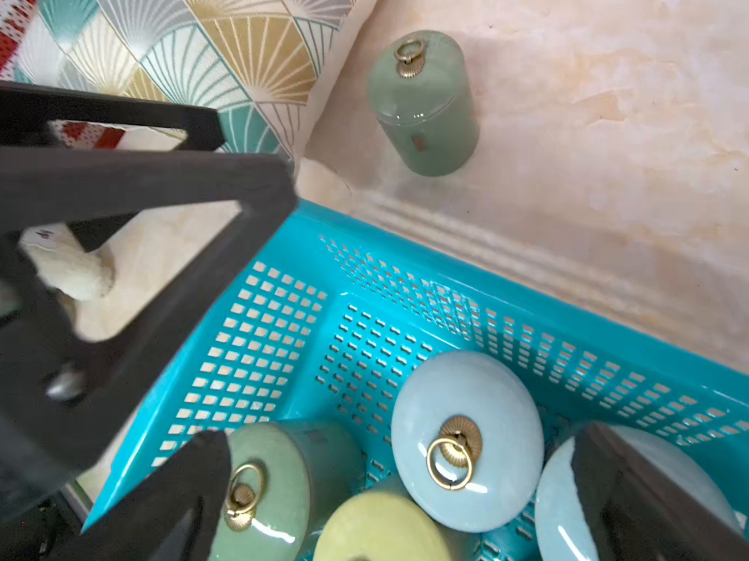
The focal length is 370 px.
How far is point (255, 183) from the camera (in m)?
0.101
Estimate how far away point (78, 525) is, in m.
0.360
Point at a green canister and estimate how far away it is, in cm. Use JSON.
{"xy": [417, 82], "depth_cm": 28.1}
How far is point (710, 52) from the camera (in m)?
0.310
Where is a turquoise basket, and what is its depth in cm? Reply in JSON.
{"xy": [347, 302], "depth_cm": 34.0}
